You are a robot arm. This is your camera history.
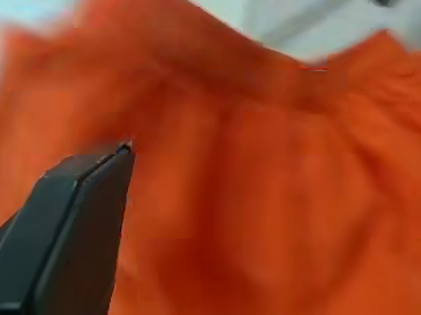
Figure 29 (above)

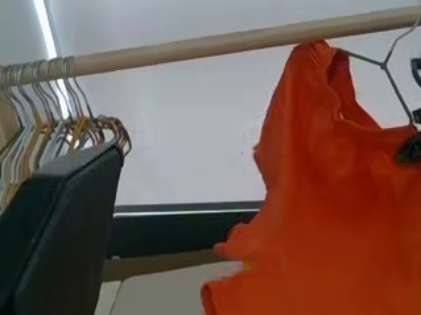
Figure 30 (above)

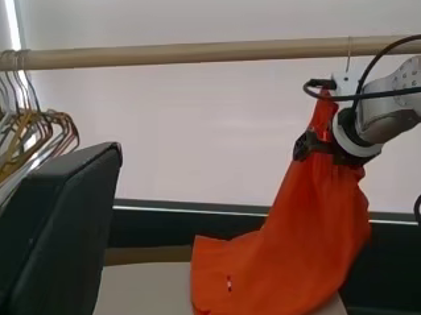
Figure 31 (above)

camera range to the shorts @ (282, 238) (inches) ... 25.9
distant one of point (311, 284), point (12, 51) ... point (12, 51)
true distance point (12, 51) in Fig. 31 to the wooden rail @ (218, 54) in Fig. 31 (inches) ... 11.6
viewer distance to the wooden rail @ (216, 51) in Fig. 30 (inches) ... 26.6
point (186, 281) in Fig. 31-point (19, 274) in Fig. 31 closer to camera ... point (19, 274) in Fig. 31
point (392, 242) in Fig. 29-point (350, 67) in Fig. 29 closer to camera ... point (392, 242) in Fig. 29
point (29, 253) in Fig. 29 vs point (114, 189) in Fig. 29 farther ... point (114, 189) in Fig. 29
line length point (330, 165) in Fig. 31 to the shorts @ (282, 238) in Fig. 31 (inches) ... 4.5
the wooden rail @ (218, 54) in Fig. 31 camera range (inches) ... 26.6
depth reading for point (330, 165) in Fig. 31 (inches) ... 24.3
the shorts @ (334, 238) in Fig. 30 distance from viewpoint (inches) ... 24.0
